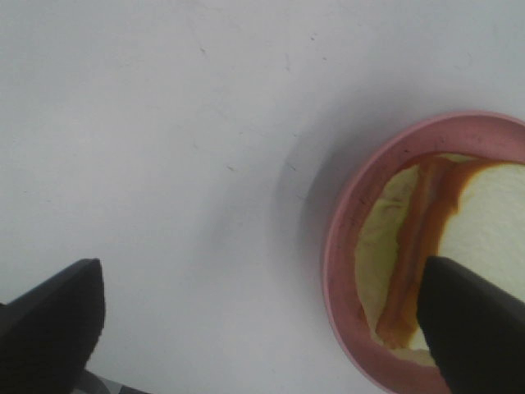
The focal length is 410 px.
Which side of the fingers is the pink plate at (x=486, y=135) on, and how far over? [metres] 0.159 metres to the right
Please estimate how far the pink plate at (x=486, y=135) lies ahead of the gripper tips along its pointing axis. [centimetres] 17.5 centimetres
